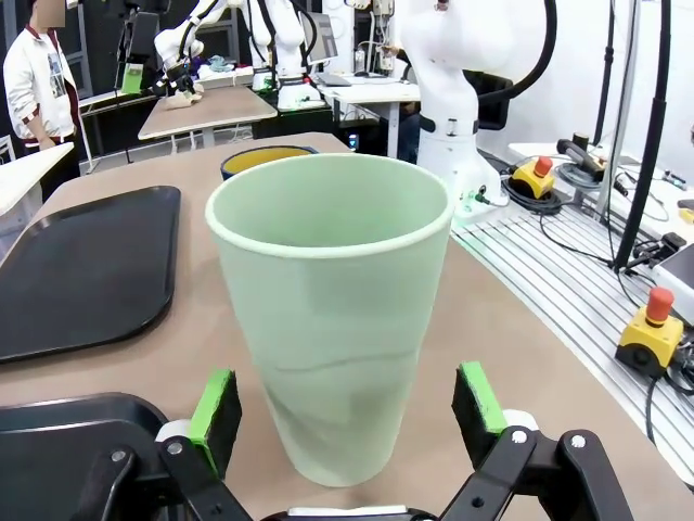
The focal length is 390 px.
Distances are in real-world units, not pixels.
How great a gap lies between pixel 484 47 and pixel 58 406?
710 mm

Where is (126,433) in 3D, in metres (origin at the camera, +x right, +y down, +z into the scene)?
(-0.146, 0.110, 0.216)

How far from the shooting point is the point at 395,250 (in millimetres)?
103

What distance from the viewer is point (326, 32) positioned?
2.699m

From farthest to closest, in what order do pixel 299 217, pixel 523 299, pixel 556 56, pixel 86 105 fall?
pixel 86 105 → pixel 556 56 → pixel 523 299 → pixel 299 217

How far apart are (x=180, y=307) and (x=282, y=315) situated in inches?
10.03

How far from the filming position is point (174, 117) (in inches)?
63.42

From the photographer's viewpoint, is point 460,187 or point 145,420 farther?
point 460,187

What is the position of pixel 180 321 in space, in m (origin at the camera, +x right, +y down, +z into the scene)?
(-0.142, 0.046, 0.315)

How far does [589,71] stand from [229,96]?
2334 millimetres

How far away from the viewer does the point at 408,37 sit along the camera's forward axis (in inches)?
25.88

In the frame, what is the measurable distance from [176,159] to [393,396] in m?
0.717

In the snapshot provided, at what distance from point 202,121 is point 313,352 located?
65.35 inches

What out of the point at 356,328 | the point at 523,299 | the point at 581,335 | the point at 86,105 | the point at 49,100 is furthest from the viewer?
the point at 86,105

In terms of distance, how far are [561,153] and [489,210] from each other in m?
0.394

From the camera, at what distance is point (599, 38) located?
187.6 centimetres

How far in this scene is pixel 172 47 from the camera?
1.456m

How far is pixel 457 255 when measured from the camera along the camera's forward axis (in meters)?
0.394

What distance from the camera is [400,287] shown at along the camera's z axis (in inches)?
4.46

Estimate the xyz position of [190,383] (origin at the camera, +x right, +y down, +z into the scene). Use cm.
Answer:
(-11.2, 8.3, 26.0)

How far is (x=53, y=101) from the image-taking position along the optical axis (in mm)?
1369

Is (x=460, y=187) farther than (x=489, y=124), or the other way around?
(x=489, y=124)

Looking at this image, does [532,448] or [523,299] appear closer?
[532,448]
